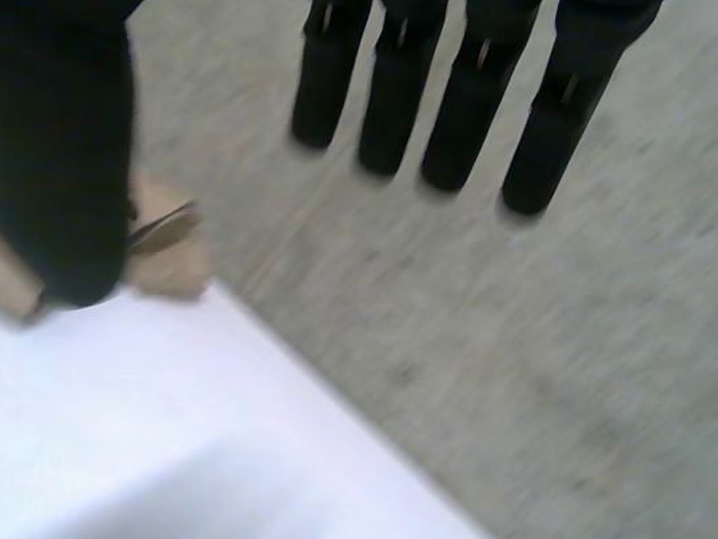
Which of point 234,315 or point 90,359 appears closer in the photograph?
point 90,359

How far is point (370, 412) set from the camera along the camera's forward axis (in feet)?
1.955

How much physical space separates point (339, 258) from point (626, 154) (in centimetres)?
31.4

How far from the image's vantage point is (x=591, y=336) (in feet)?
1.758

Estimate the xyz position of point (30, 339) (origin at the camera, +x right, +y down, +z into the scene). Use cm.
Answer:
(-24.5, 5.2, 37.5)

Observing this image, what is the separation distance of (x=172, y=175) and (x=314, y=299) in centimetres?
25.6

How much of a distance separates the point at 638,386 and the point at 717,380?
6.5 centimetres

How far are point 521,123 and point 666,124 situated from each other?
133 millimetres

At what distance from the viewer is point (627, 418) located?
1.721ft

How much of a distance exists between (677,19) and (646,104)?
3.31 inches

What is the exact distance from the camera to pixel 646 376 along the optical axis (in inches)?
20.51

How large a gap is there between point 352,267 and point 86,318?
287 millimetres

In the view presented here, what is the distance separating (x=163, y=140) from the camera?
0.685 meters

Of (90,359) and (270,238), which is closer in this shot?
(90,359)

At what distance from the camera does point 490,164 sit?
22.33 inches

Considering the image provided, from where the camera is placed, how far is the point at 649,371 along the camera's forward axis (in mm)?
520

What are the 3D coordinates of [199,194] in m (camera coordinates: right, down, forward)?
(-0.206, -0.097, 0.667)

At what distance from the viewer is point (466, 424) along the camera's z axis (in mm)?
568

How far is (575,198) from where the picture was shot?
1.781 ft

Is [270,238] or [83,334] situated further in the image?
[270,238]

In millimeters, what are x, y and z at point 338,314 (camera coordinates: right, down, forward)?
(-25, 52, 611)
